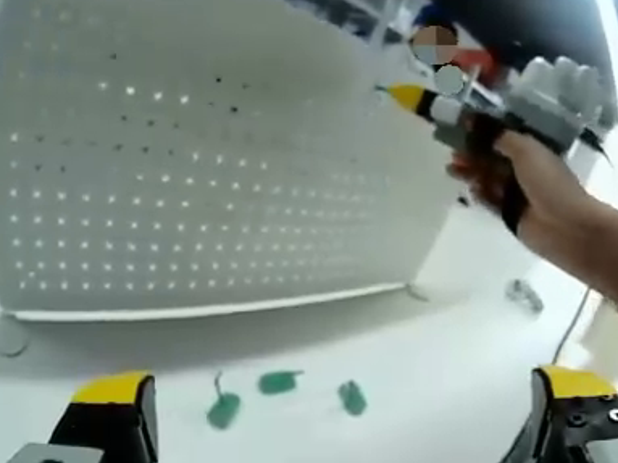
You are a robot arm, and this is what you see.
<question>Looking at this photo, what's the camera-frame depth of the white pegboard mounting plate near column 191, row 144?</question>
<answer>12.0 inches</answer>
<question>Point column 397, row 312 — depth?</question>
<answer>22.9 inches</answer>
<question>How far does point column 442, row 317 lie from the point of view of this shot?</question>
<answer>24.1 inches</answer>
